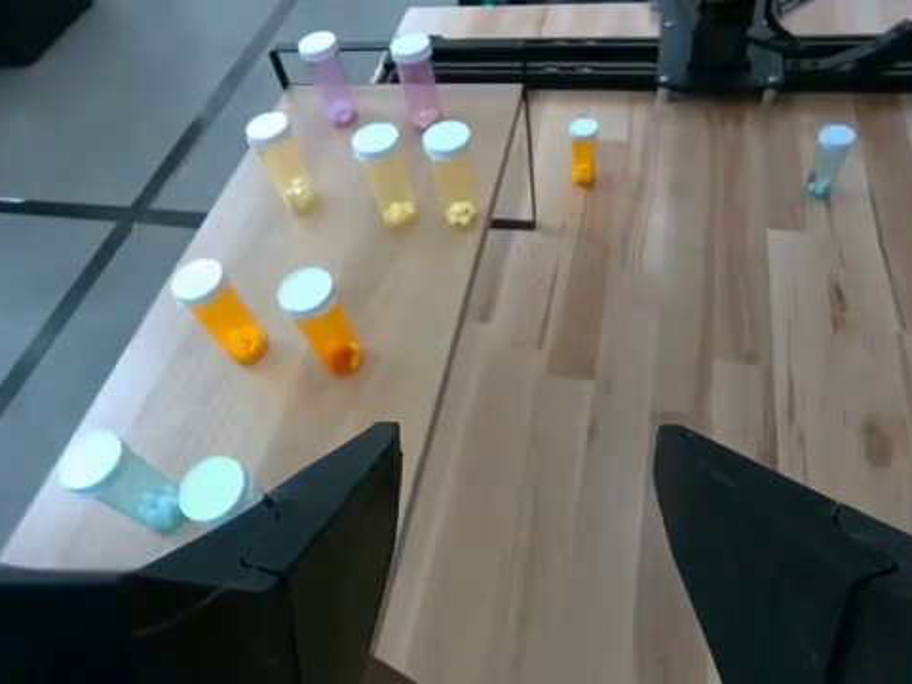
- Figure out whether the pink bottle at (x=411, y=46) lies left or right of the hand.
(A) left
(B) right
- (A)
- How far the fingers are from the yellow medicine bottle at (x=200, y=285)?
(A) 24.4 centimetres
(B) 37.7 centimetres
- (A)
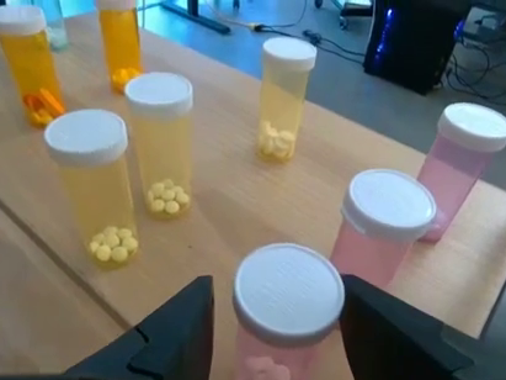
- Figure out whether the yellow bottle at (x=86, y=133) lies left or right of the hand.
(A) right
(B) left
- (B)
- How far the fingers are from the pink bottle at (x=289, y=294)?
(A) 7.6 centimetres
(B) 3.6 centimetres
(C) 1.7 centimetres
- (C)
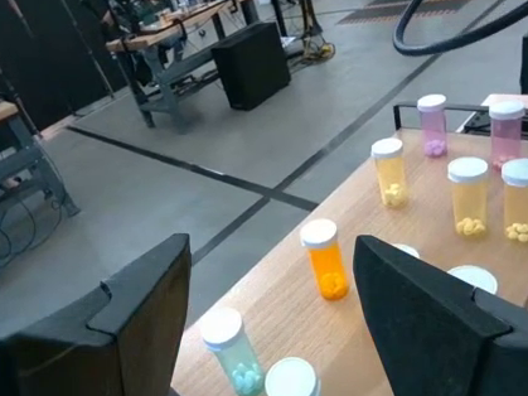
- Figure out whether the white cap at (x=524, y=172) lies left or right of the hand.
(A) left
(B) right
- (B)
